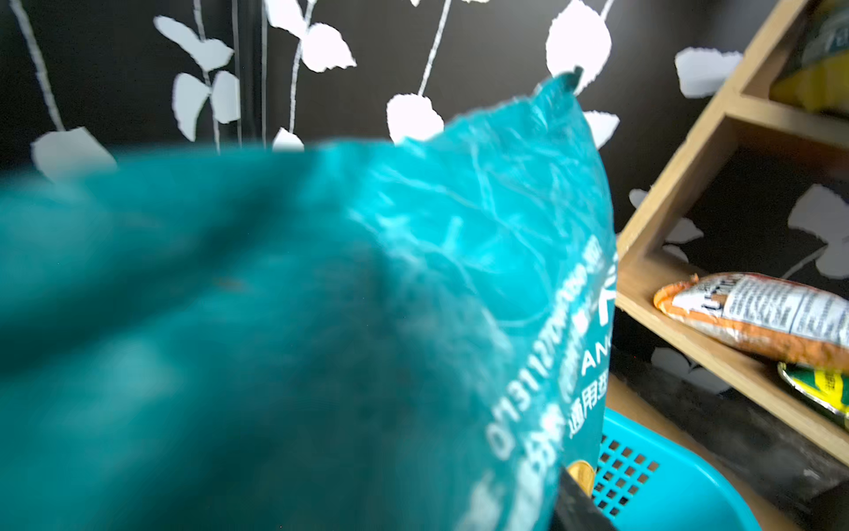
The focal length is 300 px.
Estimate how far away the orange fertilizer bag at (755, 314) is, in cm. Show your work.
Actual size ≈ 5.7 cm
Edge pixels: (747, 350), (766, 276)
Size in the image = √((766 - 747)² + (350 - 276)²) = 76 px
Distance = focal length × actual size / size in the image = 300 × 5.7 / 76 = 22.5 cm
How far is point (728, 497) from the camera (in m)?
0.207
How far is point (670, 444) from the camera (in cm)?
22.1
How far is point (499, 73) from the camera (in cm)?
42.5
